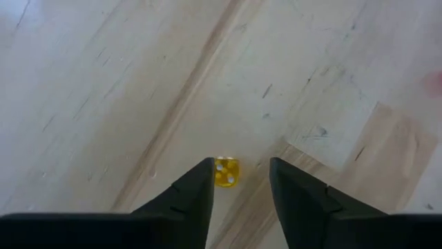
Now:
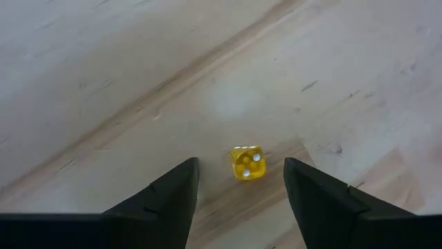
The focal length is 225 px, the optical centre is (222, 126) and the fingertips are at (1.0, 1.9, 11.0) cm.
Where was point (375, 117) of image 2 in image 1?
[342, 87]
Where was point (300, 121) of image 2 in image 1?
[274, 123]
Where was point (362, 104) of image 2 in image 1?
[324, 82]
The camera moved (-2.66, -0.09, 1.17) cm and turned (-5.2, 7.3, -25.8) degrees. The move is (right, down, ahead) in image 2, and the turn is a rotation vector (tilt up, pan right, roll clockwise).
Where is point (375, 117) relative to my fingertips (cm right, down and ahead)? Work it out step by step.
Match in image 1: (342, 87)
Lens distortion: small
Corrected for the turn = (342, 87) rotated by (5.2, -7.3, 25.8) degrees = (318, 117)
Disparity in x = 318 - 375 = -57 px
Pixels from centre = 318 - 222 = 96 px
Depth = (focal length · move right - pixels from centre · move ahead) / disparity = (225 · (-2.66) - 96 · 1.17) / (-57) = (-598.5 - 112.32) / (-57) = -710.82 / (-57) = 12.5 cm
Right of the camera = (x - centre x) · depth / focal length = (375 - 222) · 12.5 / 225 = 8.5 cm
Down from the camera = (y - centre y) · depth / focal length = (117 - 126) · 12.5 / 225 = -0.5 cm
Offset = (right, down, depth) - fingertips = (8.5, -0.5, 12.5) - (1.0, 1.9, 11.0) = (7.5, -2.4, 1.5) cm
Would the fingertips close on that exact spot? no
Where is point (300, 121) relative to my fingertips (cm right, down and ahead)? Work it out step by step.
Match in image 1: (274, 123)
Lens distortion: small
Corrected for the turn = (274, 123) rotated by (5.2, -7.3, 25.8) degrees = (246, 120)
Disparity in x = 246 - 300 = -54 px
Pixels from centre = 246 - 222 = 24 px
Depth = (focal length · move right - pixels from centre · move ahead) / disparity = (225 · (-2.66) - 24 · 1.17) / (-54) = (-598.5 - 28.08) / (-54) = -626.58 / (-54) = 11.6 cm
Right of the camera = (x - centre x) · depth / focal length = (300 - 222) · 11.6 / 225 = 4.0 cm
Down from the camera = (y - centre y) · depth / focal length = (121 - 126) · 11.6 / 225 = -0.3 cm
Offset = (right, down, depth) - fingertips = (4.0, -0.3, 11.6) - (1.0, 1.9, 11.0) = (3.0, -2.2, 0.6) cm
Would the fingertips close on that exact spot? no
